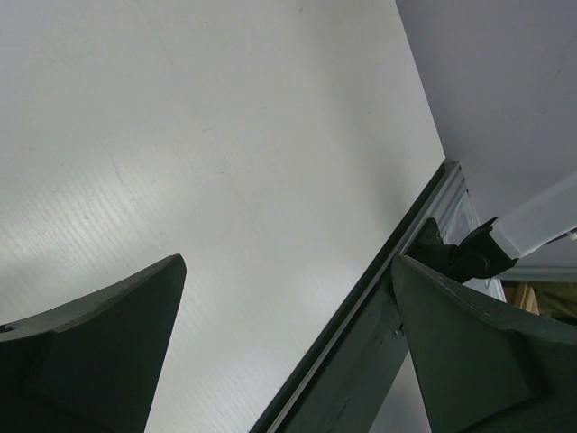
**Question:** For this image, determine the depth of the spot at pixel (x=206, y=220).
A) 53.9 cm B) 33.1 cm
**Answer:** B

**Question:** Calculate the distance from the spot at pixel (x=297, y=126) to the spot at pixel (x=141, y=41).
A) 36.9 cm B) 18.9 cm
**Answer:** B

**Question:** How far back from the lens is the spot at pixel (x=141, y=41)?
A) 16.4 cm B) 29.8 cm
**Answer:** B

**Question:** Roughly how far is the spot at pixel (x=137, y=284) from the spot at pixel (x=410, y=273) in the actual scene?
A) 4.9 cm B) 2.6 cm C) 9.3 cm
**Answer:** C

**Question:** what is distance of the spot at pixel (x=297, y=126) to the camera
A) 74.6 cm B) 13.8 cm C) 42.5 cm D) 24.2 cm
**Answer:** C

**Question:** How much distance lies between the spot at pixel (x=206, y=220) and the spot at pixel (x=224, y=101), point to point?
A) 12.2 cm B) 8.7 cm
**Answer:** A

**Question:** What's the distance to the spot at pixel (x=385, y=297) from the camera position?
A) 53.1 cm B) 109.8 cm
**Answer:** A

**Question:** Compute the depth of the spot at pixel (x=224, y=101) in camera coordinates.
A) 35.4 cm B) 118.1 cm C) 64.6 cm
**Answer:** A

